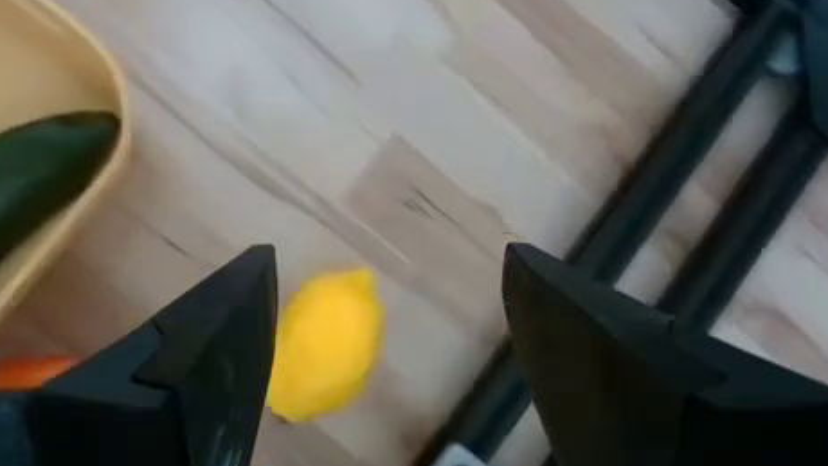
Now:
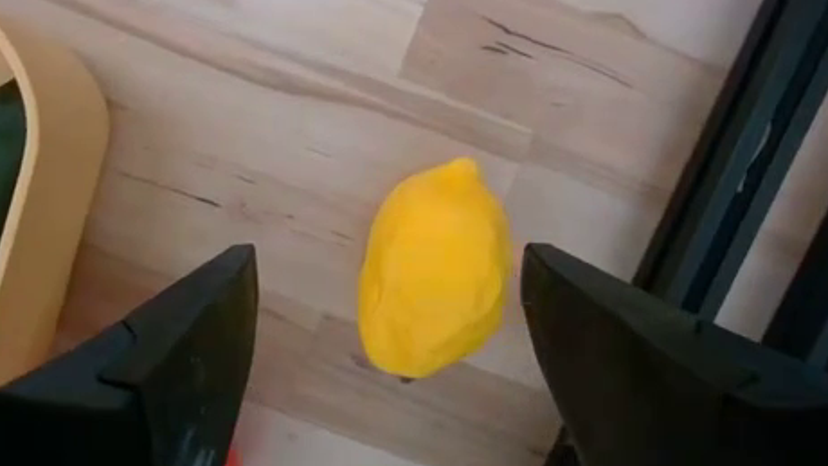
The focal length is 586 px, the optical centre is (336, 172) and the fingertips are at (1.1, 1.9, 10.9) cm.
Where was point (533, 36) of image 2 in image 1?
[437, 205]
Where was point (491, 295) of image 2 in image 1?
[361, 369]
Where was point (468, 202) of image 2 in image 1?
[365, 302]
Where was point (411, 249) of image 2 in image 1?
[318, 322]
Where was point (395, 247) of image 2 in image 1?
[307, 316]
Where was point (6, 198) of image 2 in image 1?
[35, 193]
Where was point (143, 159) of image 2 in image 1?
[140, 200]
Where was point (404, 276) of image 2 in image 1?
[307, 340]
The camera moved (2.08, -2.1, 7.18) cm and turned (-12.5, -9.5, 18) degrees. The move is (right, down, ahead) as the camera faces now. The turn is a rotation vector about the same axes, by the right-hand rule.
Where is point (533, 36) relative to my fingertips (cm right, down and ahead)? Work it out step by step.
In image 1: (437, 205)
Lens distortion: small, but the parallax is too slight for a reliable depth
Depth by eye ≈ 19.8 cm
Right of the camera = (x − centre x) × depth / focal length = (533 − 336) × 19.8 / 586 = 6.7 cm
Down from the camera = (y − centre y) × depth / focal length = (36 − 172) × 19.8 / 586 = -4.6 cm
From the fingertips = (right, down, depth) − fingertips = (6.7, -4.6, 19.8) − (1.1, 1.9, 10.9) = (5.6, -6.5, 8.9) cm
Between the fingers? no
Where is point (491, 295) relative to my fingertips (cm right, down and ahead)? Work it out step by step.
In image 1: (361, 369)
Lens distortion: small
Corrected for the turn = (361, 369) rotated by (12.5, 9.5, -18) degrees = (495, 208)
Disparity in y = 208 − 295 = -87 px
Pixels from centre = 208 − 172 = 36 px
Depth = (focal length × move down − pixels from centre × move ahead) / disparity = (586 × (-2.1) − 36 × 7.18) / (-87) = (-1230.6 − 258.48) / (-87) = -1489.08 / (-87) = 17.1 cm
Right of the camera = (x − centre x) × depth / focal length = (491 − 336) × 17.1 / 586 = 4.5 cm
Down from the camera = (y − centre y) × depth / focal length = (295 − 172) × 17.1 / 586 = 3.6 cm
From the fingertips = (right, down, depth) − fingertips = (4.5, 3.6, 17.1) − (1.1, 1.9, 10.9) = (3.4, 1.7, 6.2) cm
Between the fingers? no
